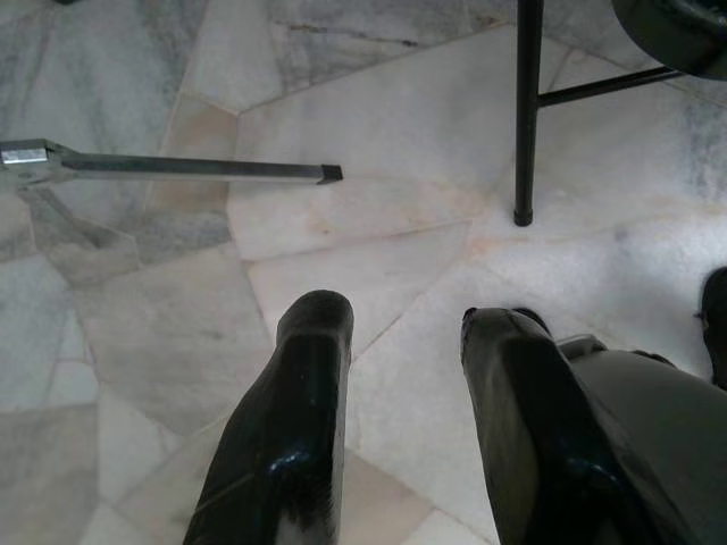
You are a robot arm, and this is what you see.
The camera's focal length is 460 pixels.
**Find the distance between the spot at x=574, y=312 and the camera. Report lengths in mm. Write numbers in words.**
six hundred seven millimetres

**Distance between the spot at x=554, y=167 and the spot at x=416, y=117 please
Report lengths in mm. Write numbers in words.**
two hundred one millimetres

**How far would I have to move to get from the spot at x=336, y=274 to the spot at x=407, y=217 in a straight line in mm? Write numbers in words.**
one hundred thirty-four millimetres

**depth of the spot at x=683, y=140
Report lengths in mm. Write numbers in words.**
five hundred seventy-six millimetres

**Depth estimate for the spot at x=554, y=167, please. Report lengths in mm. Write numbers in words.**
six hundred eight millimetres

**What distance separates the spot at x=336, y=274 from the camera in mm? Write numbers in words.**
six hundred eighty-nine millimetres

